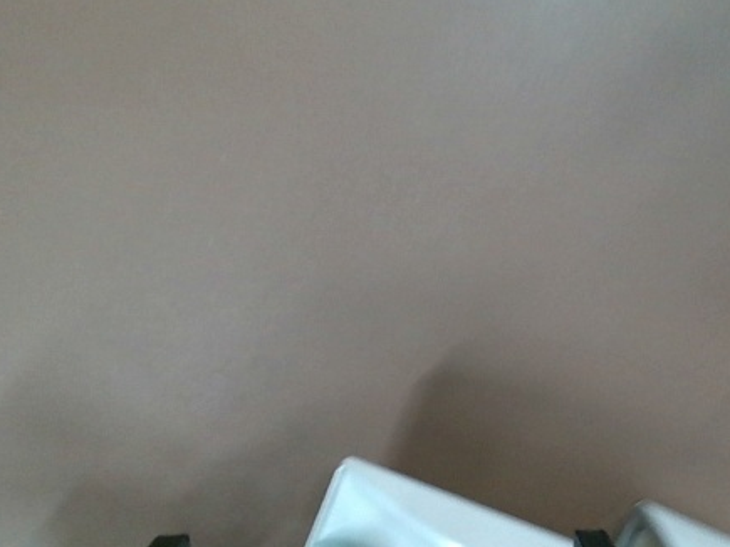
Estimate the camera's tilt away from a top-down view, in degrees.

About 12 deg

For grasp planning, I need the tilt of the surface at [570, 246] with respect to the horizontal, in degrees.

About 0 deg

